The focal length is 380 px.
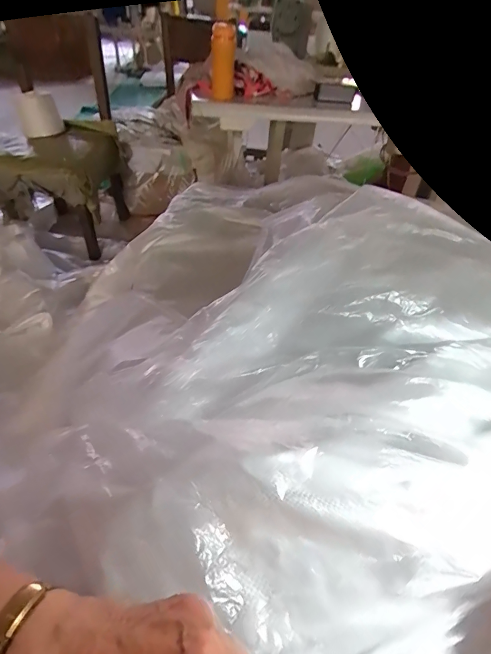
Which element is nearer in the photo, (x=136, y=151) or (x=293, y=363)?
(x=293, y=363)

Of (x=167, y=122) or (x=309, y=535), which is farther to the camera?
(x=167, y=122)

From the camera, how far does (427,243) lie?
52.5 cm

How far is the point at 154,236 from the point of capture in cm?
102.9

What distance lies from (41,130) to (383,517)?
1.881 meters

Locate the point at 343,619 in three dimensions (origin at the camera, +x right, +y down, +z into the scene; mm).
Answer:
(63, 186, 242)

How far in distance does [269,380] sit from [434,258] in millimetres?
301

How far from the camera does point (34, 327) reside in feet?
4.091

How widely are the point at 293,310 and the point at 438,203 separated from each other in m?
1.444

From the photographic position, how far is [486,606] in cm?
24.0

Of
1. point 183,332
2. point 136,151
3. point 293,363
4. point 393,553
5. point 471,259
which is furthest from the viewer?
point 136,151

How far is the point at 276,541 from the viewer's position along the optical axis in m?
0.253

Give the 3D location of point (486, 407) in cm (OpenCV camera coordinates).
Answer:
(20.1, 6.7, 31.8)

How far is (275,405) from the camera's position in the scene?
326mm

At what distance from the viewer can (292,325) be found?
1.457ft

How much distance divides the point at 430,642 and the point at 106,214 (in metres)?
2.184

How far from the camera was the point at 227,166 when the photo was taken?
5.676ft

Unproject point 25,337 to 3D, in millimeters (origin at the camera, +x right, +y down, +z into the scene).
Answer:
(-727, 34, 1258)

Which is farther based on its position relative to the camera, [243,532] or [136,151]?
[136,151]

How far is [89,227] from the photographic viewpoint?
5.336 ft

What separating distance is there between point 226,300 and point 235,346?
0.069 metres

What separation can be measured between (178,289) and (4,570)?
728mm

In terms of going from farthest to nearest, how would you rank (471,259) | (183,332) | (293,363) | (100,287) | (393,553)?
(100,287)
(471,259)
(183,332)
(293,363)
(393,553)
